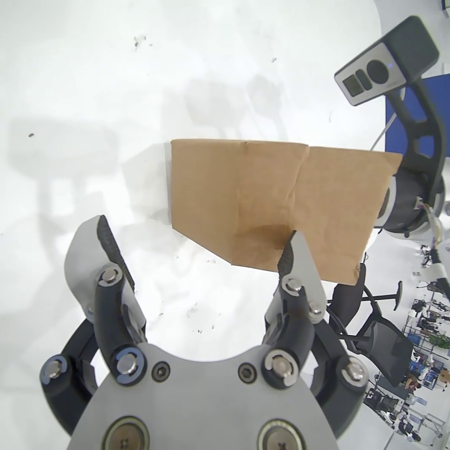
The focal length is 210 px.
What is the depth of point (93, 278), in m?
0.080
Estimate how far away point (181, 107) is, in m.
0.190
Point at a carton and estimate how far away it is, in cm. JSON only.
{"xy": [277, 204], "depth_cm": 11.8}
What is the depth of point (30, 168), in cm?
13.3
